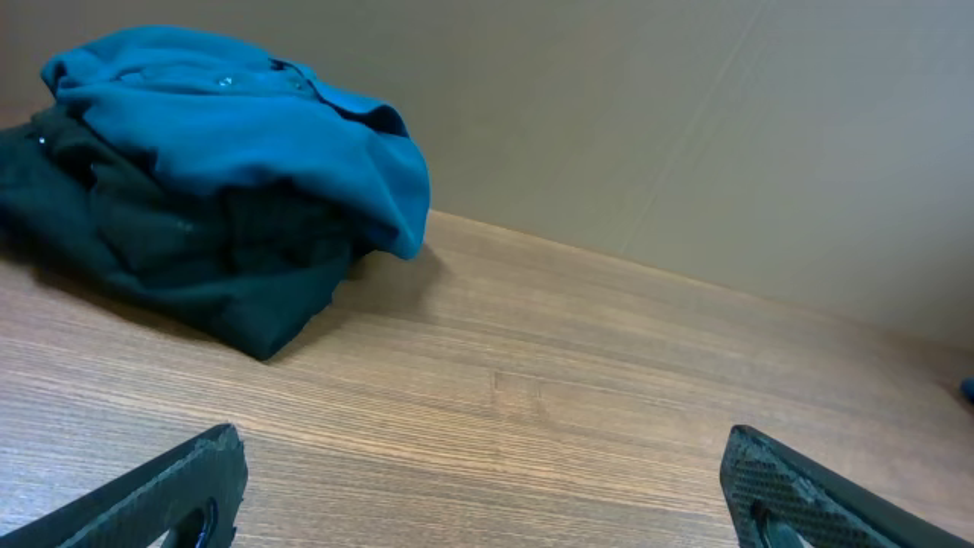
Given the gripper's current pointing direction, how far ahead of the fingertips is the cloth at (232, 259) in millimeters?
225 mm.
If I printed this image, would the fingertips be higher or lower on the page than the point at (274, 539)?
Higher.
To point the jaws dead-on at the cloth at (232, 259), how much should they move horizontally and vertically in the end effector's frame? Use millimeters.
Left 169 mm and down 62 mm.
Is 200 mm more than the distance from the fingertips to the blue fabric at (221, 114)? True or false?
False.
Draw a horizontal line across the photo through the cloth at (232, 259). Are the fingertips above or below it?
Below.
